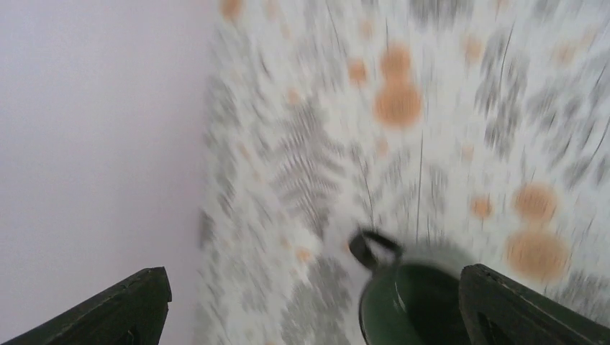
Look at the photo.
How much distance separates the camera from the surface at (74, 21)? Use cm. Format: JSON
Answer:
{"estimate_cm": 28.6}
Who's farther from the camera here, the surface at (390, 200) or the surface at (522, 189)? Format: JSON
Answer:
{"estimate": "surface at (390, 200)"}
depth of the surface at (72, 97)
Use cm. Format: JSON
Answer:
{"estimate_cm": 29.1}
